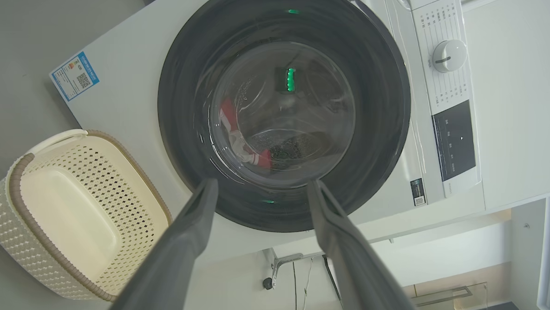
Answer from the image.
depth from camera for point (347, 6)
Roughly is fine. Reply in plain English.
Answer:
Depth: 36 cm.
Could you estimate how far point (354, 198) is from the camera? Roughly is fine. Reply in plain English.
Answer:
I'd estimate 46 cm.
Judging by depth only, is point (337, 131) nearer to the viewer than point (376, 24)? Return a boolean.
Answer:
False
